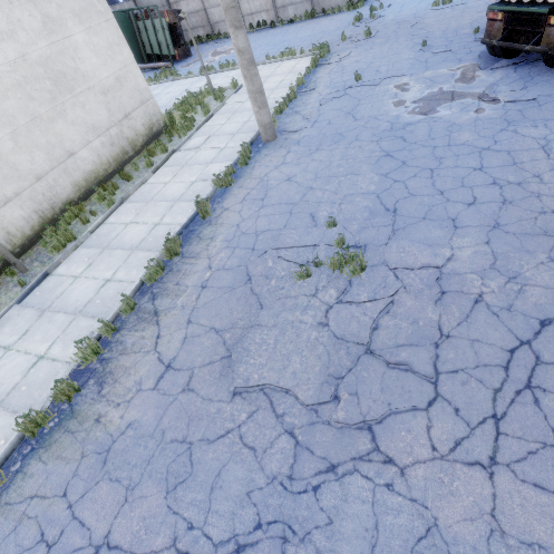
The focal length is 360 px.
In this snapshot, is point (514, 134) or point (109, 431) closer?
point (109, 431)

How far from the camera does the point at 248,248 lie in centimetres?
772

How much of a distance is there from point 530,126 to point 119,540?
10.9m

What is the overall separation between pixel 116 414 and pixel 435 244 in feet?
19.7

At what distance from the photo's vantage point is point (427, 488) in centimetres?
389

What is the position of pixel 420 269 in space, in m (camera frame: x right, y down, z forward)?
(2.47, -0.14, 5.99)

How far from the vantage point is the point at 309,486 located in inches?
167

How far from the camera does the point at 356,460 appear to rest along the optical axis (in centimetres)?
429

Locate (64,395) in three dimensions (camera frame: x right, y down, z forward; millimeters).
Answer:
(-3423, 1891, 6029)

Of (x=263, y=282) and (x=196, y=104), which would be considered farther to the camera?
(x=196, y=104)

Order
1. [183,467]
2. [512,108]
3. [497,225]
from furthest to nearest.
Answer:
[512,108] > [497,225] > [183,467]

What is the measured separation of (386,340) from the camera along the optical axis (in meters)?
5.26

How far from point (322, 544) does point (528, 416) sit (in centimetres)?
272

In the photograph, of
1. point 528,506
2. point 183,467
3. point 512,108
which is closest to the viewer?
point 528,506

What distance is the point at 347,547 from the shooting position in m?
3.77

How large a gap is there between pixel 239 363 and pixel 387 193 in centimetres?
488

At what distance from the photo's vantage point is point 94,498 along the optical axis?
4.91m

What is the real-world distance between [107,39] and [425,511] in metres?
15.1

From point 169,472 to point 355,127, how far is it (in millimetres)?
9664

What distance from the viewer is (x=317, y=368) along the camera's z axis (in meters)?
5.24

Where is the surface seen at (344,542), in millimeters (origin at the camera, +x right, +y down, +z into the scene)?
(718, 2754, 3802)

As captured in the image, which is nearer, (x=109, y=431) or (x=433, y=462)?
(x=433, y=462)

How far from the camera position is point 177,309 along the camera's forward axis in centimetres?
699
